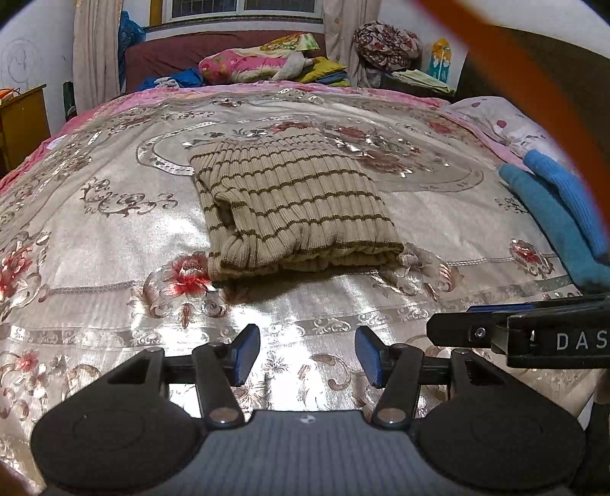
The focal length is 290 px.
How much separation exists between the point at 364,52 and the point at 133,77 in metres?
1.796

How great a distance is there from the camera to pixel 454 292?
0.251 metres

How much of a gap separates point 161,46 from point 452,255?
2408 millimetres

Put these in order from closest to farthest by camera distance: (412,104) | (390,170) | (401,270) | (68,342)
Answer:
(68,342) → (401,270) → (390,170) → (412,104)

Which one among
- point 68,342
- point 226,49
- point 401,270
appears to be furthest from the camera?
point 226,49

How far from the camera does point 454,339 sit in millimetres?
129

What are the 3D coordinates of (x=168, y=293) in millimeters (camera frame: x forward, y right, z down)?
(217, -116, 24)

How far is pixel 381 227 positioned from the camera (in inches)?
9.96

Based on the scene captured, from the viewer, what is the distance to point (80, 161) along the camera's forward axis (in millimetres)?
416

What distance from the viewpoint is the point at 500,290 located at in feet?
0.848

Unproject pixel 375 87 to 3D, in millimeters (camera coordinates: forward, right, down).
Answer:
(1822, 517, -1342)

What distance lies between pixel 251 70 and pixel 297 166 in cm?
161.9

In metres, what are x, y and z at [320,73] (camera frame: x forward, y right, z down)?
(1.578, 0.083, -1.263)

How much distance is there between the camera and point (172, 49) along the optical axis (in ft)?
4.971

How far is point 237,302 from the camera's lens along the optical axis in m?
0.224

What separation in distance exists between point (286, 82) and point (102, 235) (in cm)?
123.1

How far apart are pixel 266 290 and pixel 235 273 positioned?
0.116 feet

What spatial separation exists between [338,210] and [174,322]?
0.167 metres

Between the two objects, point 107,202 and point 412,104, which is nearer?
point 107,202

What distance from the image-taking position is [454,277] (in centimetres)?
26.7

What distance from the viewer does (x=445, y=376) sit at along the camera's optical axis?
85mm

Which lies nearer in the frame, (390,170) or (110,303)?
(110,303)

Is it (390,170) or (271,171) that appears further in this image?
(390,170)
